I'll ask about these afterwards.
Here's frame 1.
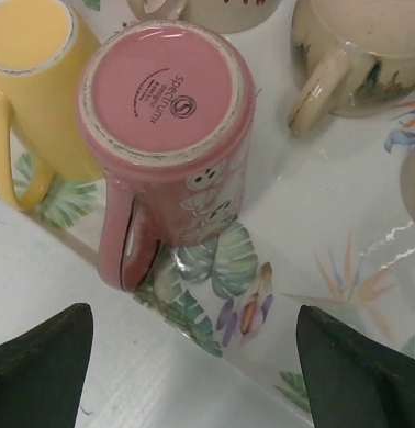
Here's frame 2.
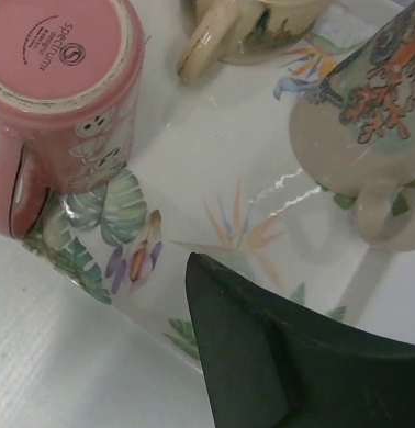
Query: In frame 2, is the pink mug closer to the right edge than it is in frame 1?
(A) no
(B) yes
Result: A
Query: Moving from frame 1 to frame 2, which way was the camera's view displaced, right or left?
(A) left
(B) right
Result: B
